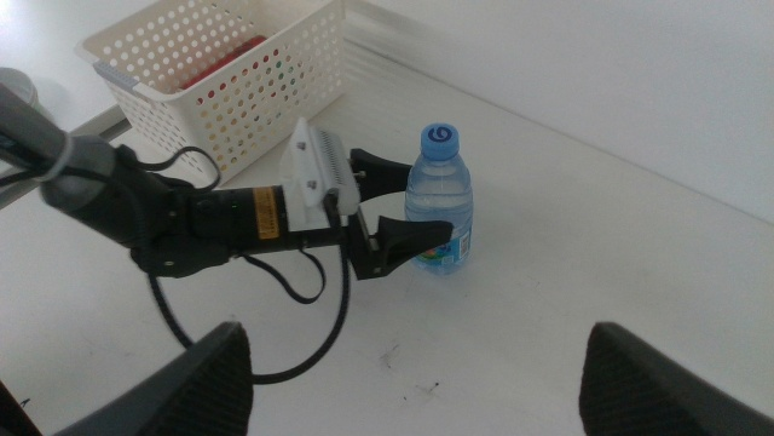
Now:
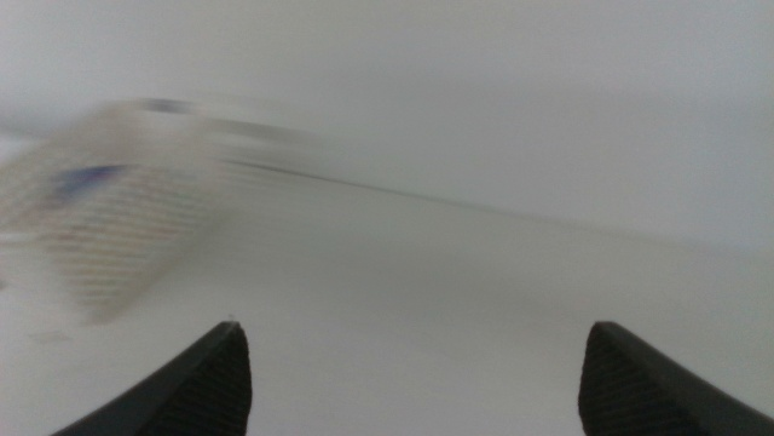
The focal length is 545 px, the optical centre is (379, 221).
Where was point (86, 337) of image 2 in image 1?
hidden
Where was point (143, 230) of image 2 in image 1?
[262, 102]
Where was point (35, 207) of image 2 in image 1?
[159, 58]
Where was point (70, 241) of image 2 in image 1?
[201, 106]
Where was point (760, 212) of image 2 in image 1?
out of view
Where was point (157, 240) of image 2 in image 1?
[272, 113]
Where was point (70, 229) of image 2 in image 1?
[203, 95]
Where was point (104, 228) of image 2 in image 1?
[230, 96]
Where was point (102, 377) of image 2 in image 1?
hidden
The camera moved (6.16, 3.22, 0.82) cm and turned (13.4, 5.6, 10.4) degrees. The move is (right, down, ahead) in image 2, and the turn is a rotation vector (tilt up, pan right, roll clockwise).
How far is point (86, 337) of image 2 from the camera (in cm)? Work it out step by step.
In image 1: hidden, so can't triangulate
Depth by eye ~ 58.5 cm
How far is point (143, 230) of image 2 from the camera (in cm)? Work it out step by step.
In image 1: (262, 102)
Lens distortion: small
With the camera's turn undone = (262, 102) rotated by (-13.4, -5.6, -10.4) degrees = (199, 257)
Parallax in x = 199 - 143 = 56 px
Pixels from centre = 199 - 379 = -180 px
Depth = (focal length * move right - pixels from centre * move ahead) / parallax = (545 * 6.16 - (-180) * 0.82) / 56 = (3357.2 - (-147.6)) / 56 = 3504.8 / 56 = 62.6 cm
